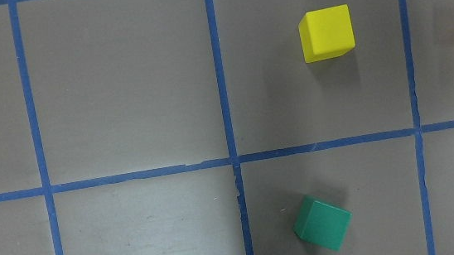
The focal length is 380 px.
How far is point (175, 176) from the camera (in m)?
0.488
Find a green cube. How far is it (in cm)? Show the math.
Position in the image: (322, 223)
Opposite edges: (315, 244), (328, 205)
Apparent span = √((328 - 315)² + (244 - 205)²) = 41 px
Actual span ≈ 4.8 cm
Distance from the camera = focal length × actual span / apparent span = 380 × 4.8 / 41 = 44.5 cm
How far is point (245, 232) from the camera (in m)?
0.496
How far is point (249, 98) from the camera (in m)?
0.486
